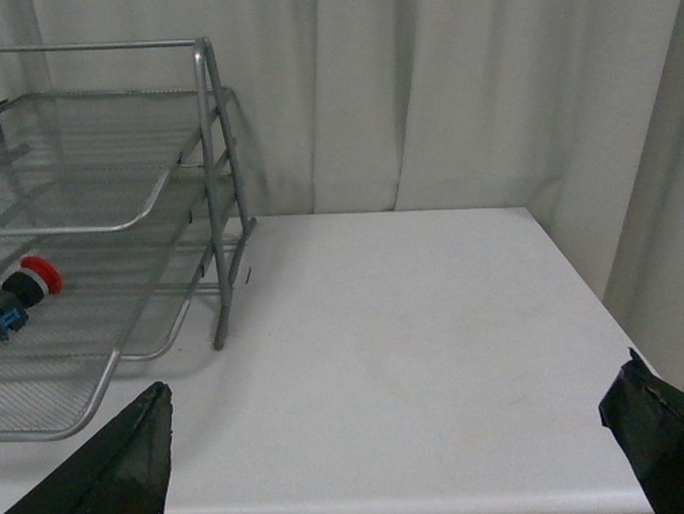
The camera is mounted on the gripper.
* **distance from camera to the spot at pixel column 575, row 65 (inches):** 26.7
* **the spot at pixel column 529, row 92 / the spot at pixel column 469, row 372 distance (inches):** 15.2
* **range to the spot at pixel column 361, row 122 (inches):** 27.5
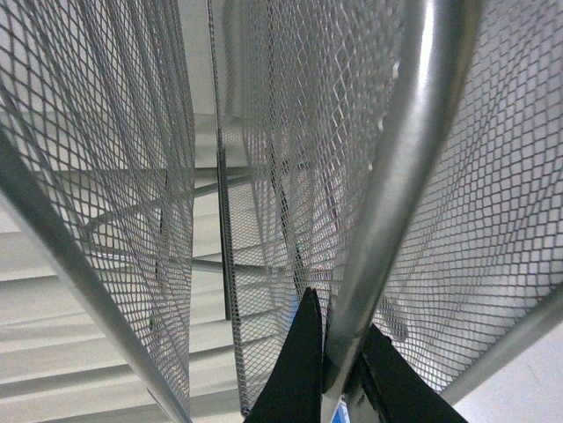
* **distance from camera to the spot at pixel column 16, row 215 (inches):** 3.0
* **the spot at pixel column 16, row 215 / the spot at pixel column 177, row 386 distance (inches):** 3.8
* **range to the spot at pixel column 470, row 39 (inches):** 2.8
